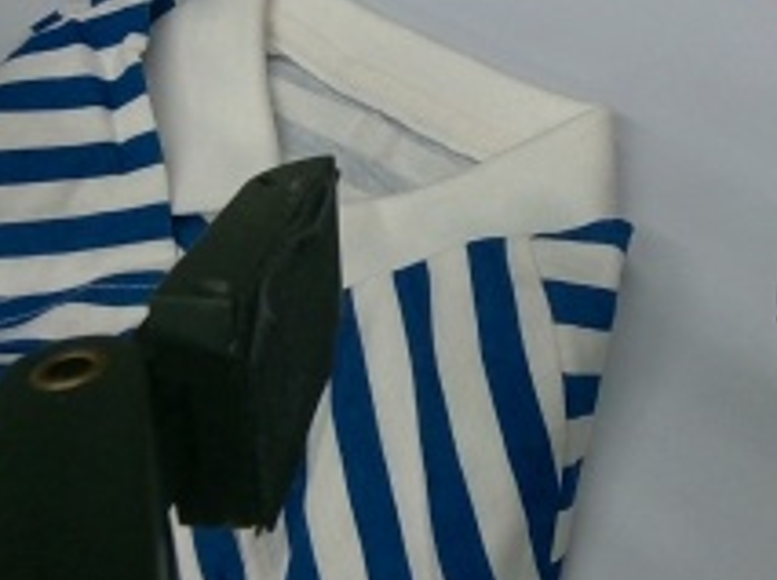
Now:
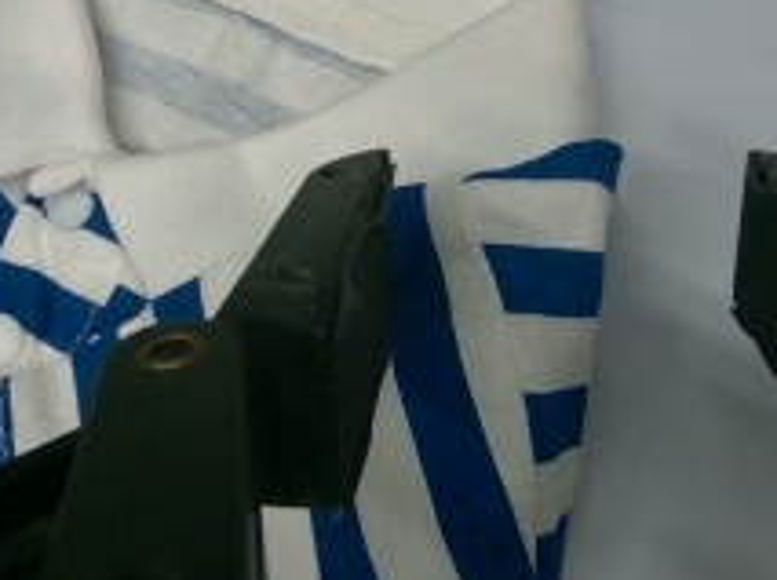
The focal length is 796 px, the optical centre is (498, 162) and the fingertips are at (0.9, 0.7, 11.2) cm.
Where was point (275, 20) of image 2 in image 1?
[400, 117]
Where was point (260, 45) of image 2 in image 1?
[389, 134]
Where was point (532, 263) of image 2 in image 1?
[572, 294]
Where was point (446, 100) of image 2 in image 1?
[518, 184]
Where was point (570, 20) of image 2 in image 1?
[605, 136]
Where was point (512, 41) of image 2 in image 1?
[565, 148]
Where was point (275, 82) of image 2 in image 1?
[398, 160]
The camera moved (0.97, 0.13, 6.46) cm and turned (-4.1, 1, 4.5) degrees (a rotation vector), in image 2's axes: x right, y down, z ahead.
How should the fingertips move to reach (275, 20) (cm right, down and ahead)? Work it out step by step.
Same point in image 1: (400, 117)
Lens distortion: small
With the camera's turn undone = (400, 117) rotated by (4.1, -1, -4.5) degrees = (380, 68)
Parallax in x = 380 - 275 = 105 px
Pixels from centre = 380 - 498 = -118 px
Depth = (focal length * move right - pixels from centre * move ahead) / parallax = (796 * 0.97 - (-118) * 6.46) / 105 = (772.12 - (-762.28)) / 105 = 1534.4 / 105 = 14.6 cm
Right of the camera = (x - centre x) * depth / focal length = (275 - 498) * 14.6 / 796 = -4.1 cm
Down from the camera = (y - centre y) * depth / focal length = (20 - 162) * 14.6 / 796 = -2.6 cm
From the fingertips = (right, down, depth) - fingertips = (-4.1, -2.6, 14.6) - (0.9, 0.7, 11.2) = (-5.0, -3.3, 3.4) cm
Is that point where the fingertips would close? no
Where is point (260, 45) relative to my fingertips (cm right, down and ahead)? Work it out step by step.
Same point in image 1: (389, 134)
Lens distortion: small
With the camera's turn undone = (389, 134) rotated by (4.1, -1, -4.5) degrees = (370, 86)
Parallax in x = 370 - 260 = 110 px
Pixels from centre = 370 - 498 = -128 px
Depth = (focal length * move right - pixels from centre * move ahead) / parallax = (796 * 0.97 - (-128) * 6.46) / 110 = (772.12 - (-826.88)) / 110 = 1599 / 110 = 14.5 cm
Right of the camera = (x - centre x) * depth / focal length = (260 - 498) * 14.5 / 796 = -4.3 cm
Down from the camera = (y - centre y) * depth / focal length = (45 - 162) * 14.5 / 796 = -2.1 cm
From the fingertips = (right, down, depth) - fingertips = (-4.3, -2.1, 14.5) - (0.9, 0.7, 11.2) = (-5.2, -2.8, 3.3) cm
Is that point where the fingertips would close? no
